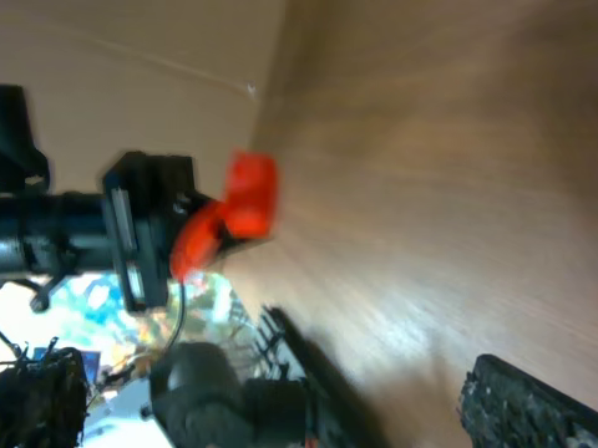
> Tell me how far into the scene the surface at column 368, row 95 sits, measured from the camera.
17.9 in
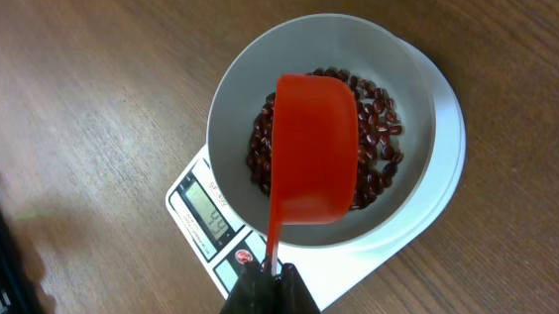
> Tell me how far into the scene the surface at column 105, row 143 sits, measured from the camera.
13.5 in
